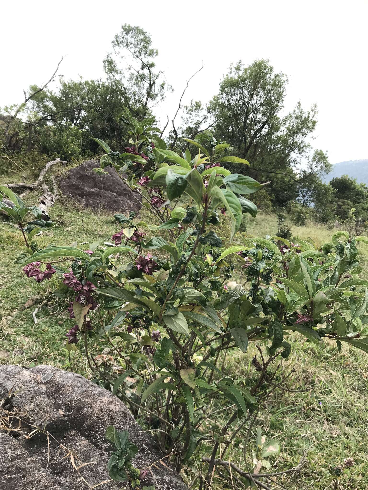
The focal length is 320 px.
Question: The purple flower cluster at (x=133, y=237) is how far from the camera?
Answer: 80.8 cm

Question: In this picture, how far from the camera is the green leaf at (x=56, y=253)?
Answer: 54.7 cm

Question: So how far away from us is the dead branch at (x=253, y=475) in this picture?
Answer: 89.6 cm

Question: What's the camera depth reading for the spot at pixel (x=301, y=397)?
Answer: 146.7 cm

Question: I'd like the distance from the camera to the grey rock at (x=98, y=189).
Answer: 495.8 cm

